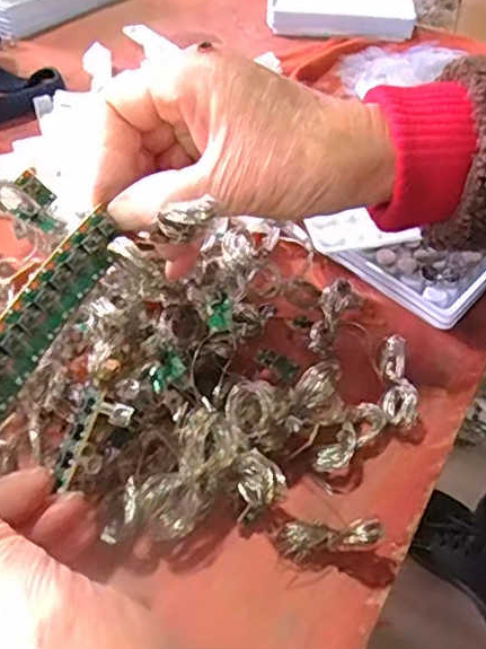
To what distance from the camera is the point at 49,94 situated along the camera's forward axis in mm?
458

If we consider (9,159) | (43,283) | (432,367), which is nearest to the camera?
(43,283)

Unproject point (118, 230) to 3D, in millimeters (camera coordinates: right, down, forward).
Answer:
(-49, -38, 263)

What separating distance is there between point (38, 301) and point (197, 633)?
134 millimetres

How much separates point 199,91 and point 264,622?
0.659ft

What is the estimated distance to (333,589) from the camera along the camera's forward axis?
0.262 metres

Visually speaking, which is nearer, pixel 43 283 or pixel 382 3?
pixel 43 283

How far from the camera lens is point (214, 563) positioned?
0.268 metres

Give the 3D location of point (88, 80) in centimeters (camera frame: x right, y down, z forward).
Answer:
(-11.7, -18.7, 49.1)

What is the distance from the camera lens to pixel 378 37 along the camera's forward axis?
54.1 cm

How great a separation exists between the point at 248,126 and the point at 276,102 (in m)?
0.015

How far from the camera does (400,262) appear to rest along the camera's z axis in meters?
0.346

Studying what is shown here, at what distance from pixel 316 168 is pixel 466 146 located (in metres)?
0.063

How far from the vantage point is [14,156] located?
16.31 inches

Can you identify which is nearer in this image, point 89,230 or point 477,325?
point 89,230

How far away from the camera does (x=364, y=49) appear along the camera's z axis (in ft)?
1.751

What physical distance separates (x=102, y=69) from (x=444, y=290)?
32.2 cm

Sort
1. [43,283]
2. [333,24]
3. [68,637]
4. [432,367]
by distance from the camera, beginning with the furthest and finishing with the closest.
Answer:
[333,24], [432,367], [43,283], [68,637]

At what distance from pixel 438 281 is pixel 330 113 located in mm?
137

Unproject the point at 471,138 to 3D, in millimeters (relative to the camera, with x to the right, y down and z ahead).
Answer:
(91, -74, 240)

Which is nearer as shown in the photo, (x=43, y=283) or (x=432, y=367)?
(x=43, y=283)

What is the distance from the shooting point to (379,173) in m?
0.242

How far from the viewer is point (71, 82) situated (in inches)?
19.42
